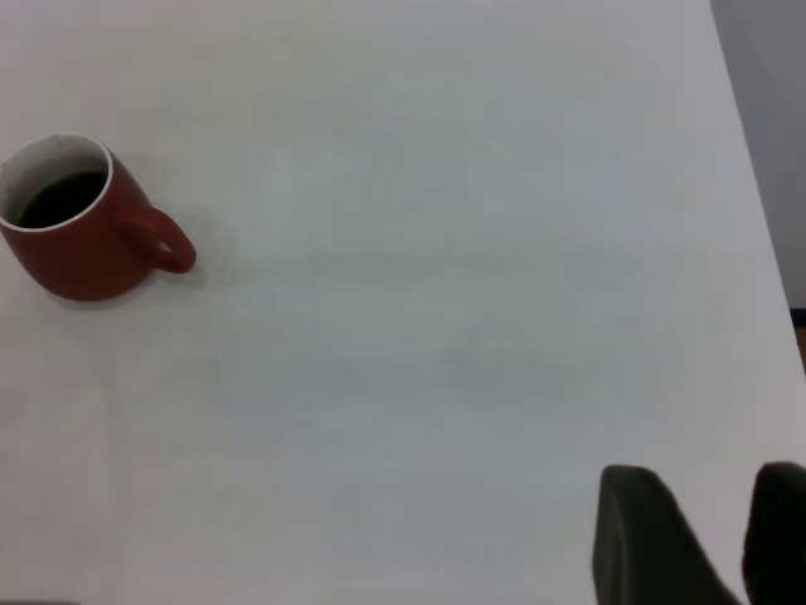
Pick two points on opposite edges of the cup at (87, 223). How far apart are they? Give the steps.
Physical span ≈ 10.0 cm
Endpoints: (30, 275), (135, 181)
Apparent span = sqrt((135 - 30)^2 + (275 - 181)^2) = 141 px
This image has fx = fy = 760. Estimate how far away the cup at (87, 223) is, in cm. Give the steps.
Distance = focal length * physical span / apparent span = 760 * 10.0 / 141 = 53.9 cm
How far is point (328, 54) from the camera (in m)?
0.674
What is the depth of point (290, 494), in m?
0.478
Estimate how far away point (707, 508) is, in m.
0.467
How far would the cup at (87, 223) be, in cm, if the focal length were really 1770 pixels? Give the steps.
Distance = focal length * physical span / apparent span = 1770 * 10.0 / 141 = 125.5 cm
